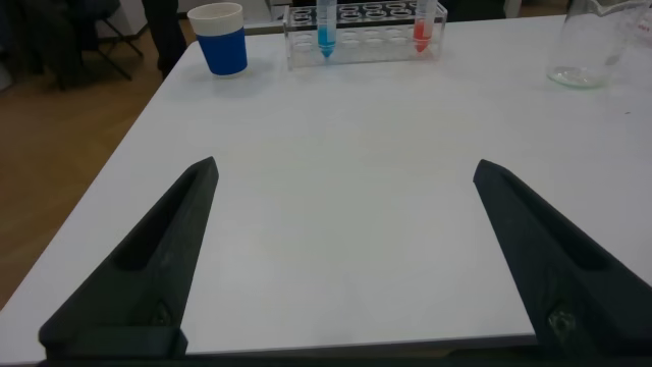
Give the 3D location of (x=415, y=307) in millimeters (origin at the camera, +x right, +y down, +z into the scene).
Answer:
(66, 87, 228)

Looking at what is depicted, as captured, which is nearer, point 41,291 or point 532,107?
point 41,291

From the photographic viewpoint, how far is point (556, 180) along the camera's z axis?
311 mm

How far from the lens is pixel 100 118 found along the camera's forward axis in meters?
1.864

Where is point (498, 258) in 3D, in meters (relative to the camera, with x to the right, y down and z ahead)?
(0.138, 0.059, 0.252)

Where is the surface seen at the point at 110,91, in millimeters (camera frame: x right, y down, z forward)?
(-1354, -588, 2107)

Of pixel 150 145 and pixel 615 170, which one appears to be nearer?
pixel 615 170

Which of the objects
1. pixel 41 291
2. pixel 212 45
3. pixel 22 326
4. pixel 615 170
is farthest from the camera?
pixel 212 45

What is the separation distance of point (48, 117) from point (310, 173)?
88.98 inches

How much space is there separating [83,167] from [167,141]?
1.482 meters

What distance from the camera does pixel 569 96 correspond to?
41.8 centimetres

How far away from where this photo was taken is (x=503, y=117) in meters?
0.392

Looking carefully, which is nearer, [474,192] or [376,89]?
[474,192]

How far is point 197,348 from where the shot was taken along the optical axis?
216mm

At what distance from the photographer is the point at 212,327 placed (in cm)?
22.6

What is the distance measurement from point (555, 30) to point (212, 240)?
668mm

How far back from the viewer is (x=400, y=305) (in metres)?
0.230

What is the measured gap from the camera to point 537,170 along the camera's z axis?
322 mm

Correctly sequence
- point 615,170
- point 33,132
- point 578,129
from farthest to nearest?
point 33,132 → point 578,129 → point 615,170

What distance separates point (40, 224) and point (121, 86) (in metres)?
1.212

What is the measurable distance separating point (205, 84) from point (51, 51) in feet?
7.055

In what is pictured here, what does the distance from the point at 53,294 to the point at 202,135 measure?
0.707 feet

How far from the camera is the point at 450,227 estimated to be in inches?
10.91
